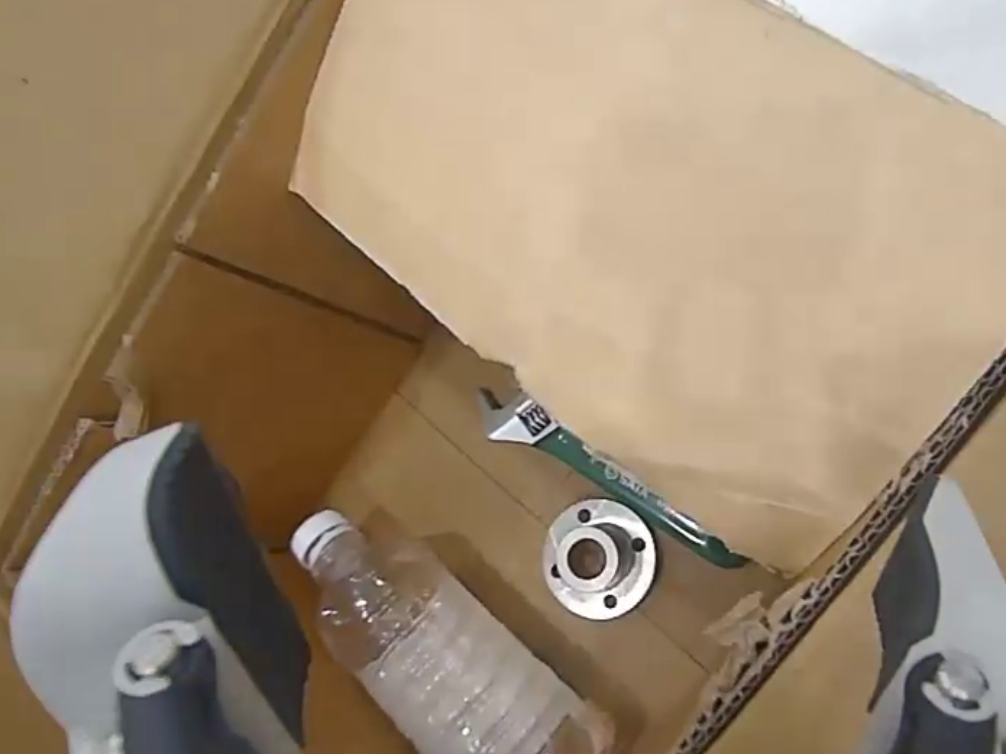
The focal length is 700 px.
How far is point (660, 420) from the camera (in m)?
0.183
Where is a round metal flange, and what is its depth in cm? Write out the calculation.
Position in the image: (601, 552)
Edges: (599, 498), (599, 620)
Apparent span = 620 - 498 = 122 px
Physical span ~ 5.7 cm
Depth = focal length * physical span / apparent span = 700 * 5.7 / 122 = 32.7 cm
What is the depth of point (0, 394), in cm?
24.3
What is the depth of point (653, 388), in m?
0.184
